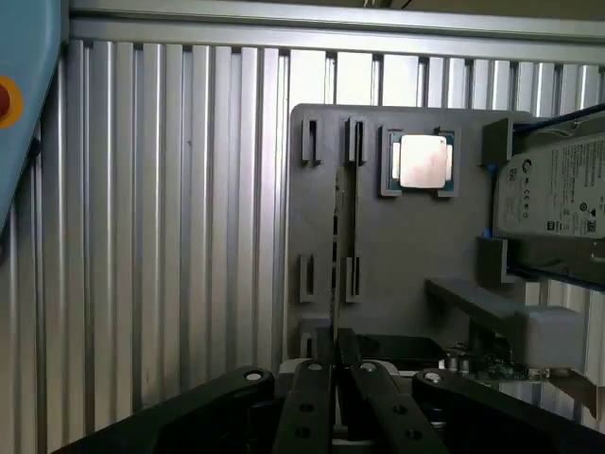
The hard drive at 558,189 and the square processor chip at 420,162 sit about 10 cm from each other.
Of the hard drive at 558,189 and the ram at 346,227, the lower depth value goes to the hard drive.
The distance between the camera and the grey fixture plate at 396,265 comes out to 31 cm.
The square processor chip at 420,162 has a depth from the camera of 30 cm.
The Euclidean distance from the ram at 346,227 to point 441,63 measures 16 cm.
